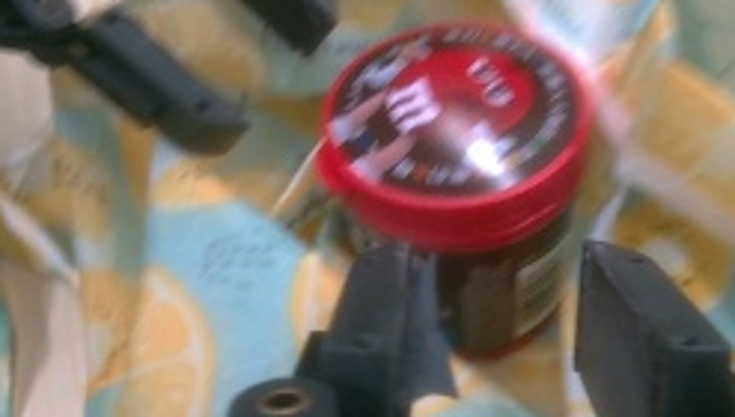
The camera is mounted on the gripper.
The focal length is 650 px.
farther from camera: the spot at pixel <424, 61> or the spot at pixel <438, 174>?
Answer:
the spot at pixel <424, 61>
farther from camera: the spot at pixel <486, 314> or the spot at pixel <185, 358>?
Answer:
the spot at pixel <486, 314>
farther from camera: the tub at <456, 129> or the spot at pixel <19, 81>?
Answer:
the spot at pixel <19, 81>
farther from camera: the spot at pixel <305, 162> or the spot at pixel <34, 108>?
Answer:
the spot at pixel <34, 108>
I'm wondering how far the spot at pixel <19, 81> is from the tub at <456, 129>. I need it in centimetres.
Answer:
roughly 24.9 cm
